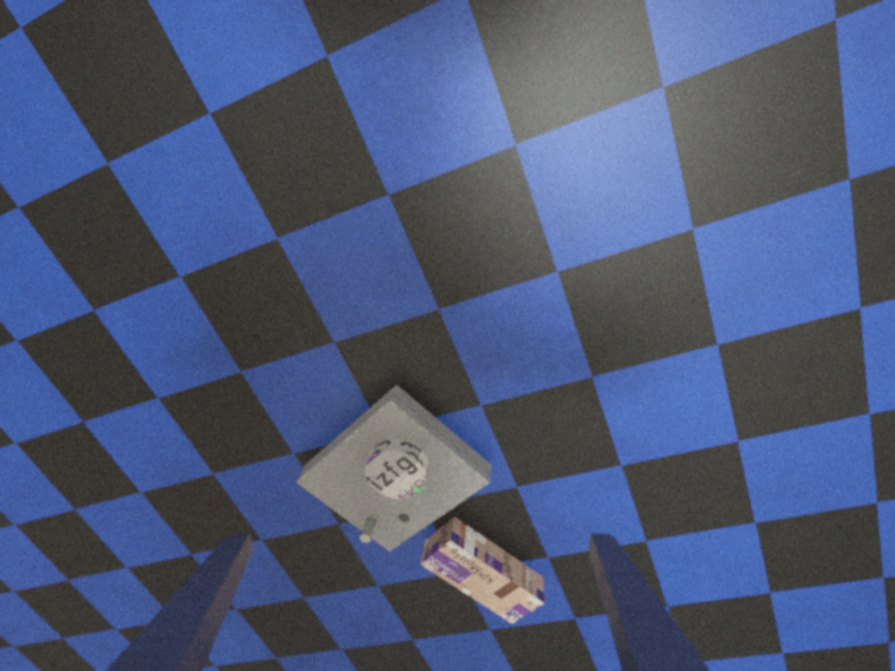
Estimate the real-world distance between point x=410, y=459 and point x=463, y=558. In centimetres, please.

7.2

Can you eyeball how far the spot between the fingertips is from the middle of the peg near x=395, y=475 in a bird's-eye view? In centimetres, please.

7.3

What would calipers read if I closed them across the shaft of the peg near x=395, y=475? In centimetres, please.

2.9

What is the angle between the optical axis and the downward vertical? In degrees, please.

29

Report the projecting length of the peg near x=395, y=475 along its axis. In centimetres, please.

0.8

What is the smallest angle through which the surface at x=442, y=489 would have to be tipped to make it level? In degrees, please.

0

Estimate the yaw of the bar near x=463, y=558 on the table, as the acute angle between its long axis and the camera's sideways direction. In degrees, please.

38

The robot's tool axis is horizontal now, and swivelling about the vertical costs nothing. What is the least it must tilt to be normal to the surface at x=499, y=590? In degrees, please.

90

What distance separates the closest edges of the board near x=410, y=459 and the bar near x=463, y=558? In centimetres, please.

1.3

